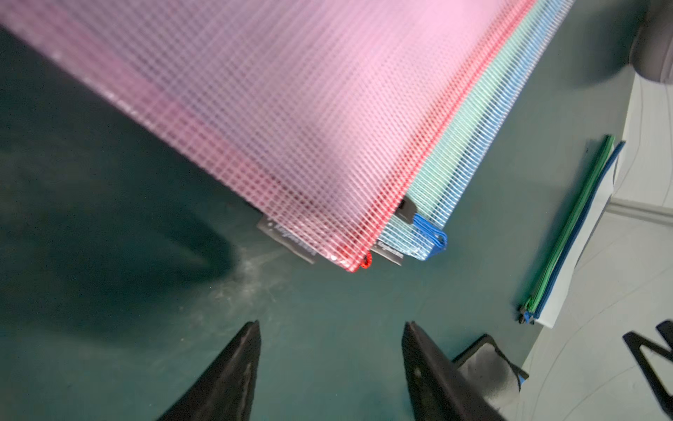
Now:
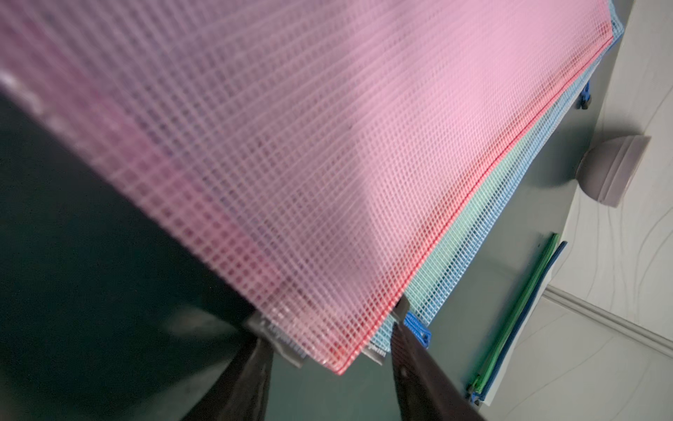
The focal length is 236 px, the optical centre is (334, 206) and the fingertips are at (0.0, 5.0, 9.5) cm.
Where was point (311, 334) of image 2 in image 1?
[316, 235]
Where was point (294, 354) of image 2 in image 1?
[305, 252]
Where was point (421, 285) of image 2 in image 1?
[428, 190]
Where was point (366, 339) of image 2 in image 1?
[370, 240]
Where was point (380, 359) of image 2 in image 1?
[398, 260]
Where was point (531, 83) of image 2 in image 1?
out of view
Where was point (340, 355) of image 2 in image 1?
[347, 254]
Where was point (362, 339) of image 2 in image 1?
[367, 240]
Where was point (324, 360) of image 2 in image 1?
[333, 258]
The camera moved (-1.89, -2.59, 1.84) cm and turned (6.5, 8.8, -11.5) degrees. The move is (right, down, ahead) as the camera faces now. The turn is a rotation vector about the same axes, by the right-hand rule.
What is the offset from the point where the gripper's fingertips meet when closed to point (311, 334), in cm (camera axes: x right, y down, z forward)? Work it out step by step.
Match in image 1: (316, 235)
Lens distortion: small, but non-square pixels can throw off triangulation
Depth ≈ 9.6 cm
Right of the camera ≈ -0.9 cm
Down from the camera ≈ 4.9 cm
From the fingertips = (right, down, depth) - fingertips = (-0.9, 4.9, 9.6) - (0.0, 5.0, 9.5) = (-0.9, -0.1, 0.1) cm
Between the fingers? yes
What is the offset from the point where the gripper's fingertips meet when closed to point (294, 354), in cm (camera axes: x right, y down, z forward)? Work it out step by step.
Match in image 1: (305, 252)
Lens distortion: small
Without the rotation = (305, 252) rotated by (-6.5, -8.8, 11.5) degrees = (254, 272)
Disparity in y = 272 - 354 = -82 px
Pixels from centre = 272 - 206 = 66 px
Depth = (focal length · move down - pixels from centre · move ahead) / disparity = (236 · (-2.59) - 66 · 1.84) / (-82) = (-611.24 - 121.44) / (-82) = -732.68 / (-82) = 8.9 cm
Right of the camera ≈ -1.5 cm
Down from the camera ≈ 5.3 cm
From the fingertips = (right, down, depth) - fingertips = (-1.5, 5.3, 8.9) - (0.0, 5.0, 9.5) = (-1.5, 0.3, -0.6) cm
Between the fingers? yes
